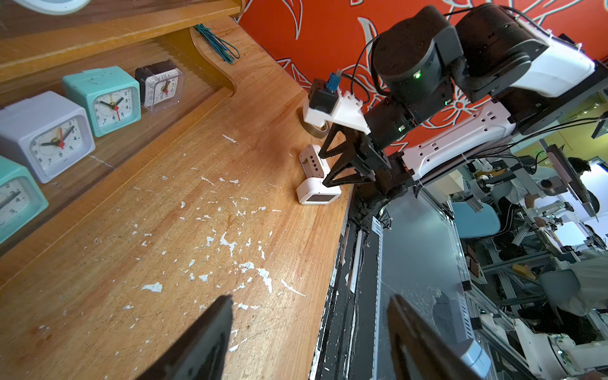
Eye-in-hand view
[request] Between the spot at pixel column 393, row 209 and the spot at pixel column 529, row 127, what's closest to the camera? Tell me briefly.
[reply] Closer: the spot at pixel column 529, row 127
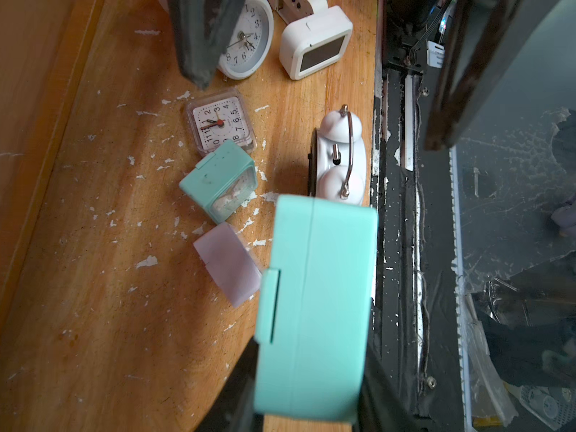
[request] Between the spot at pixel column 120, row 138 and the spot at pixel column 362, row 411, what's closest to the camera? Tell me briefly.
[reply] Closer: the spot at pixel column 362, row 411
